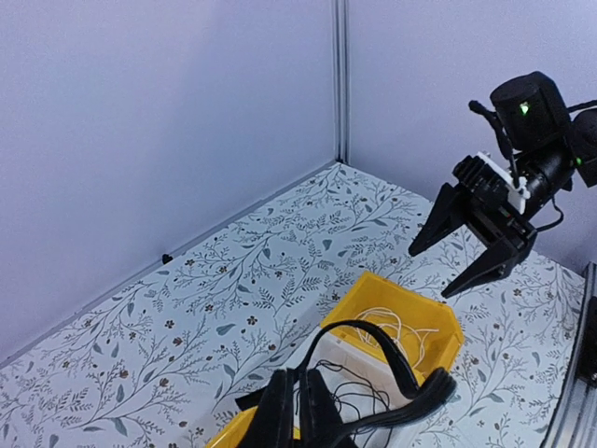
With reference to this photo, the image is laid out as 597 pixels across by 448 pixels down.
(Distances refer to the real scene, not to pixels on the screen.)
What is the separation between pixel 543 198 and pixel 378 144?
59.9cm

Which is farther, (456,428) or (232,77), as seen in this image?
(232,77)

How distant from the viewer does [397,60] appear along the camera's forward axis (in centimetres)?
65.5

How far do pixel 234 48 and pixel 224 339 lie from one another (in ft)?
1.728

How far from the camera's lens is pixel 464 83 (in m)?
0.567

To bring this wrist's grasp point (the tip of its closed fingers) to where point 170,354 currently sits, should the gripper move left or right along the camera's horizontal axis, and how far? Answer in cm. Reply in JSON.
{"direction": "left", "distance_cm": 19.7}

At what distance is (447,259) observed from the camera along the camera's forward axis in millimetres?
562

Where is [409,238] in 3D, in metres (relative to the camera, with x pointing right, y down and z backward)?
(0.229, 0.037, -0.615)

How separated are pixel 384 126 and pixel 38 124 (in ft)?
2.478

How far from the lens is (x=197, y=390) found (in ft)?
1.294

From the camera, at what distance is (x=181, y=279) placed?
56.7cm

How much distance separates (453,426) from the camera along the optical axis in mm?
323

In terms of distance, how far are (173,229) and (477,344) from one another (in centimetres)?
60.3

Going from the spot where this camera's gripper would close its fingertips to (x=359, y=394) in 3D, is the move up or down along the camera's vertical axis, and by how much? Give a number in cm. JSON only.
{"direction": "down", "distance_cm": 18.0}

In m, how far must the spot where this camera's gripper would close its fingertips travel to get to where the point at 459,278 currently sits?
0.229

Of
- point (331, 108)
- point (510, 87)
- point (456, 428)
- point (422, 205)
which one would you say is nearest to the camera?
point (510, 87)

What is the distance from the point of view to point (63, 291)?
0.487 meters

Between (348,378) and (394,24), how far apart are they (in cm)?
70.9

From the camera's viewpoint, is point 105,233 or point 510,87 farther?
point 105,233

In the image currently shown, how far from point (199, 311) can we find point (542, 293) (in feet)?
2.069

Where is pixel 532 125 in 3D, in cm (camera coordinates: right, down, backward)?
(22.1, -8.8, -23.2)

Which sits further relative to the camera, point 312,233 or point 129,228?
point 312,233

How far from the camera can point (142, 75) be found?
1.481 feet

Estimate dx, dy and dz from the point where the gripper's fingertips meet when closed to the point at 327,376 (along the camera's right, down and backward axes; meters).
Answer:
(0.044, 0.164, -0.308)

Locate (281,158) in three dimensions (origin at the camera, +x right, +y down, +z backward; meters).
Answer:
(-0.036, -0.151, -0.769)

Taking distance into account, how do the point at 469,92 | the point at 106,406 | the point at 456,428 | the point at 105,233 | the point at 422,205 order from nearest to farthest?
the point at 456,428, the point at 106,406, the point at 105,233, the point at 469,92, the point at 422,205

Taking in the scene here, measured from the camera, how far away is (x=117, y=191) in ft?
1.658
